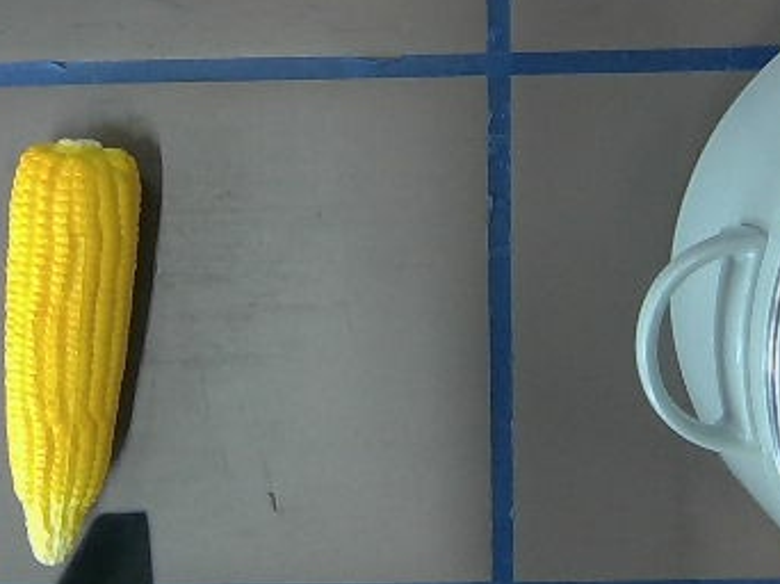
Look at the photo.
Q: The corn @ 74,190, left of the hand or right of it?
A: Hmm, left.
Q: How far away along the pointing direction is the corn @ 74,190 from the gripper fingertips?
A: About 263 millimeters along the axis.
